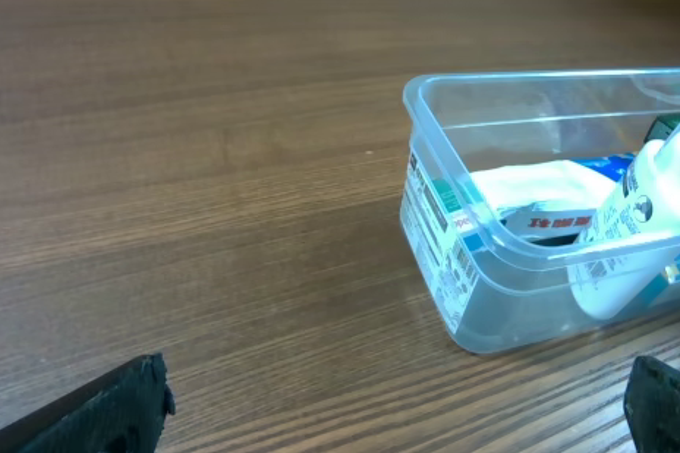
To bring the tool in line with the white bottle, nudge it right.
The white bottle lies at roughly 9 inches from the camera.
